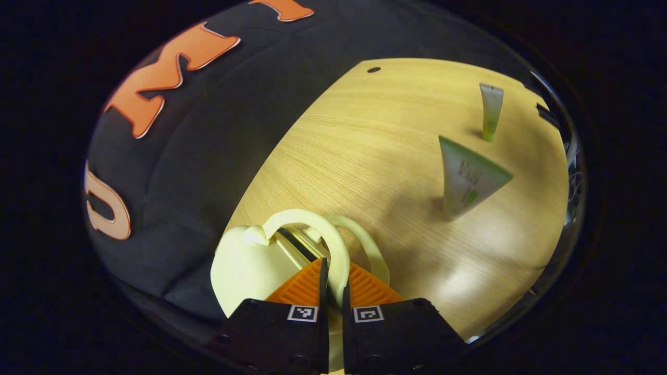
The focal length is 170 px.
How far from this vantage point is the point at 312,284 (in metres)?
0.093

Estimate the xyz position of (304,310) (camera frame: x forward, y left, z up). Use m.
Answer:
(0.062, 0.014, -0.067)

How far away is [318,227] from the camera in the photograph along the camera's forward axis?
0.450 ft

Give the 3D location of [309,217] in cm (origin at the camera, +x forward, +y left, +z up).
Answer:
(14.3, 2.1, -2.7)

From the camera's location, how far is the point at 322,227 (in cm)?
13.4

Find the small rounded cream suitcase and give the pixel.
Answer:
[245, 265]

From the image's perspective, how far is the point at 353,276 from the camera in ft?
0.341

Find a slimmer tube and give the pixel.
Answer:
(490,110)

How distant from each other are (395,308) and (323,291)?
4.5 centimetres

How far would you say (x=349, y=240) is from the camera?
22.3cm

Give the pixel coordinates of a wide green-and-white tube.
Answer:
(464, 182)

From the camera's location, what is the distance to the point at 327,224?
0.134m

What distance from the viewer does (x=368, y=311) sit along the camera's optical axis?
0.063m

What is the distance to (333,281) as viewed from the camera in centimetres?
10.0
